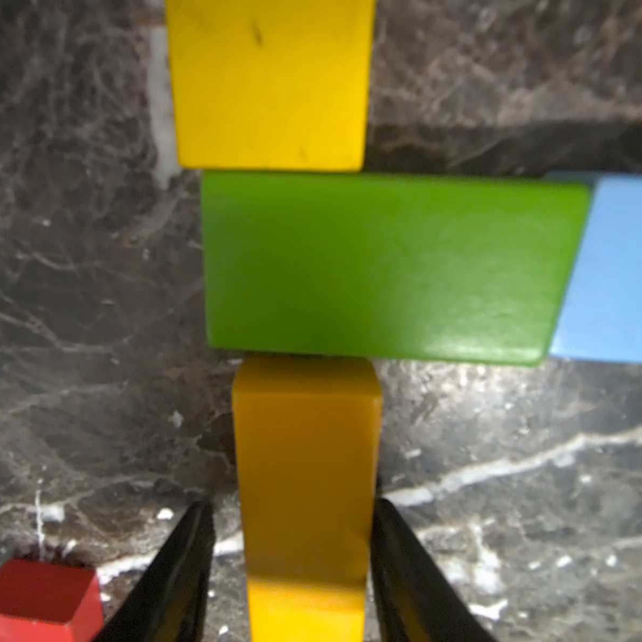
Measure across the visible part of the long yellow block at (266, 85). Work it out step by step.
Real size ≈ 2.9 cm
Endpoints: (172, 85), (368, 85)
Size in pixels = 368 − 172 = 196 px
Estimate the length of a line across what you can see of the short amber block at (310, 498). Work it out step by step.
Real size ≈ 2.9 cm
Endpoints: (239, 498), (374, 498)
Size in pixels = 374 − 239 = 135 px
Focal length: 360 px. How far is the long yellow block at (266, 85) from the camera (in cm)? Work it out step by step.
Depth = focal length × real size / size in pixels = 360 × 2.9 / 196 = 5.3 cm
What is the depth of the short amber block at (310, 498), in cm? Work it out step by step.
Depth = focal length × real size / size in pixels = 360 × 2.9 / 135 = 7.7 cm
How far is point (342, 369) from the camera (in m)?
0.07
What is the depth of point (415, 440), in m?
0.09
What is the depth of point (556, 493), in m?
0.09
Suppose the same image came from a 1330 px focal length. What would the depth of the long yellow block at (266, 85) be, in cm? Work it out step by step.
Depth = focal length × real size / size in pixels = 1330 × 2.9 / 196 = 19.7 cm
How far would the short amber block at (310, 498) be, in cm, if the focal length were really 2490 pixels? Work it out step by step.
Depth = focal length × real size / size in pixels = 2490 × 2.9 / 135 = 53.5 cm
